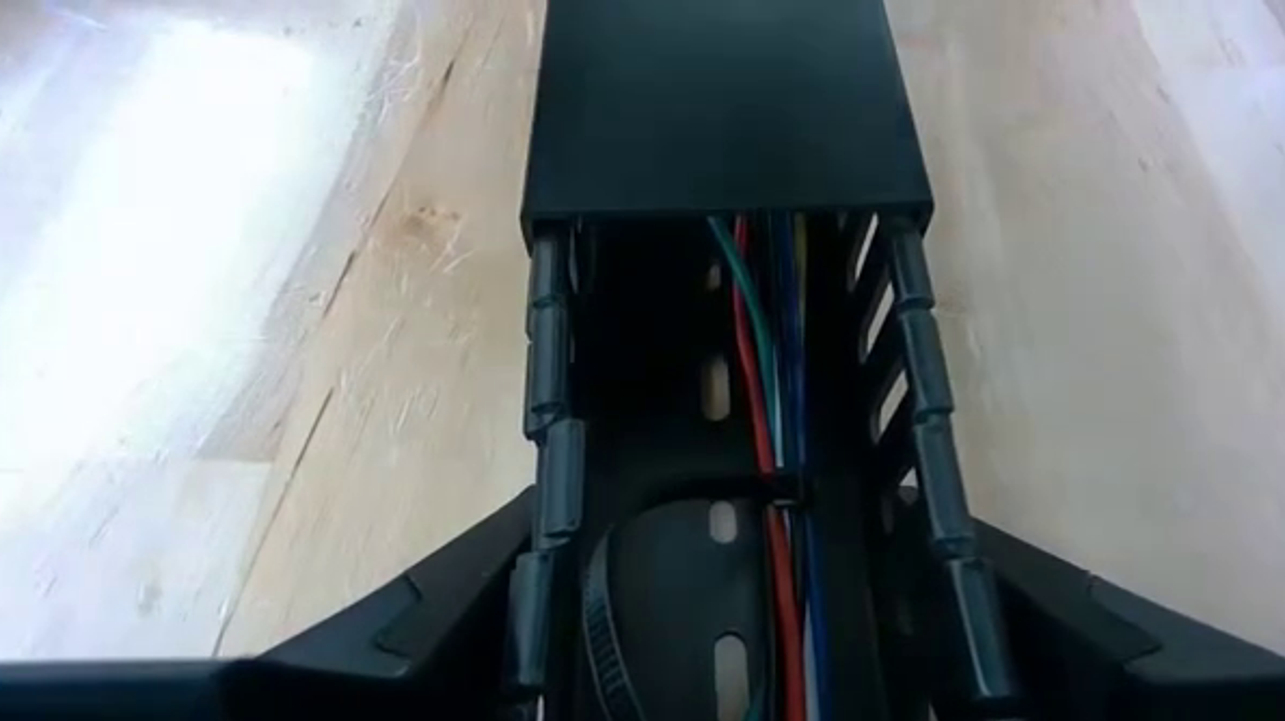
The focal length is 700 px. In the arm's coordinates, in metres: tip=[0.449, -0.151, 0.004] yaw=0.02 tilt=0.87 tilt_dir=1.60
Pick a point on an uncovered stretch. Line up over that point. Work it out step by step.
Uncovered stretch: at (672, 460)
Where the gripper would land: (723, 523)
Gap right in the picture ≈ -0.009 m
Gap up in the picture ≈ 0.010 m
Picture right, in the arm's axes = (cos(yaw), sin(yaw)) = (cos(0.02), sin(0.02)) = (1.000, 0.020)
Picture up, in the arm's axes = (-sin(yaw), cos(yaw)) = (-0.020, 1.000)
Move = gap right * picture right + gap up * picture up = -0.009 * (1.000, 0.020) + 0.010 * (-0.020, 1.000) = (-0.009, 0.010) m
Target = tip + move = (0.449, -0.151) + (-0.009, 0.010) = (0.440, -0.141) m
Length of the move = sqrt((-0.009)^2 + 0.010^2) = 0.013 m
Lined up before the move (within 0.02 m)? 0.013 < 0.02, so yes
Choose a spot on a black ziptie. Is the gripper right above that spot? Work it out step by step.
Black ziptie: at (767, 495)
Where the gripper would land: (723, 523)
Gap right in the picture ≈ 0.006 m
Gap up in the picture ≈ 0.003 m
Picture right, in the arm's axes = (cos(yaw), sin(yaw)) = (cos(0.02), sin(0.02)) = (1.000, 0.020)
Picture up, in the arm's axes = (-sin(yaw), cos(yaw)) = (-0.020, 1.000)
Move = gap right * picture right + gap up * picture up = 0.006 * (1.000, 0.020) + 0.003 * (-0.020, 1.000) = (0.006, 0.003) m
Target = tip + move = (0.449, -0.151) + (0.006, 0.003) = (0.455, -0.148) m
Length of the move = sqrt(0.006^2 + 0.003^2) = 0.007 m
Lined up (within 0.02 m)? 0.007 < 0.02, so yes
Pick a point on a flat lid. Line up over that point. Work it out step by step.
Flat lid: at (718, 109)
Where the gripper would land: (723, 523)
Gap right in the picture ≈ -0.002 m
Gap up in the picture ≈ 0.042 m
Picture right, in the arm's axes = (cos(yaw), sin(yaw)) = (cos(0.02), sin(0.02)) = (1.000, 0.020)
Picture up, in the arm's axes = (-sin(yaw), cos(yaw)) = (-0.020, 1.000)
Move = gap right * picture right + gap up * picture up = -0.002 * (1.000, 0.020) + 0.042 * (-0.020, 1.000) = (-0.003, 0.042) m
Target = tip + move = (0.449, -0.151) + (-0.003, 0.042) = (0.446, -0.109) m
Length of the move = sqrt((-0.003)^2 + 0.042^2) = 0.042 m
Lined up before the move (within 0.02 m)? 0.042 >= 0.02, so no
